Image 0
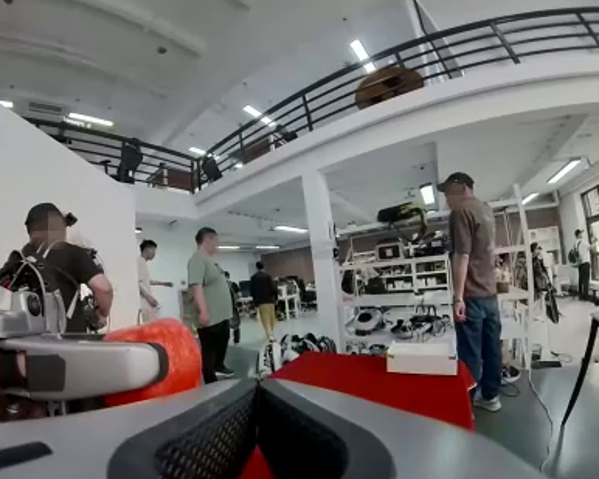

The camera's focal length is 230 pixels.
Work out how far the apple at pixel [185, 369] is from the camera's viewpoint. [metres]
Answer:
0.13m.
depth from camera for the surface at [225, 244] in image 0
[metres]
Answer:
5.93m.
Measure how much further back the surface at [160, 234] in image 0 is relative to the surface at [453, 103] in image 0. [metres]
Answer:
2.61m.
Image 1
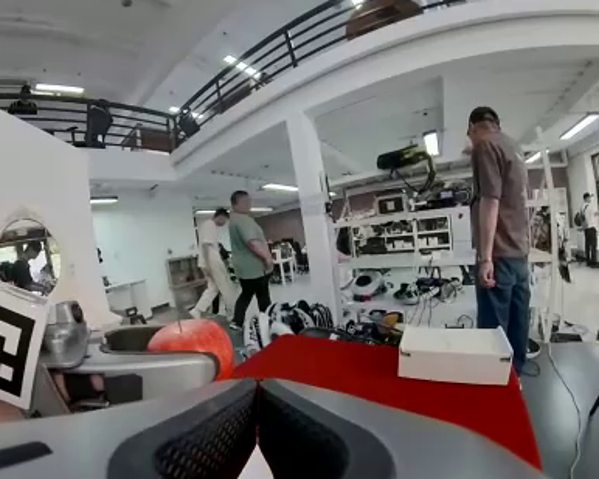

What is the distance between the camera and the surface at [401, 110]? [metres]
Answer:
2.96m.
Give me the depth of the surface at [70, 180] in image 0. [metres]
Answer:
1.29m.
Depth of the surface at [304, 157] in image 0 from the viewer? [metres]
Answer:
2.91m.
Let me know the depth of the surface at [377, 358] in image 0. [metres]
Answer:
0.91m.
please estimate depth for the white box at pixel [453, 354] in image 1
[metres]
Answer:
0.42m.
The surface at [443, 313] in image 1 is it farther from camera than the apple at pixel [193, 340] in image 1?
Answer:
Yes.
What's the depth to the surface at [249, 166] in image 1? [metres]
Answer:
4.30m.
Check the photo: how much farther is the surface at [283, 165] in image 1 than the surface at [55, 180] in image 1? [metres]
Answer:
3.36m.
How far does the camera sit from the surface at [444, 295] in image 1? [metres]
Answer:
1.98m.
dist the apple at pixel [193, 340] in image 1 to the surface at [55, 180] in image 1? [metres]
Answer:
1.96m.
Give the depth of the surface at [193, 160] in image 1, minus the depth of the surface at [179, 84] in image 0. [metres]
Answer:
-1.25m.
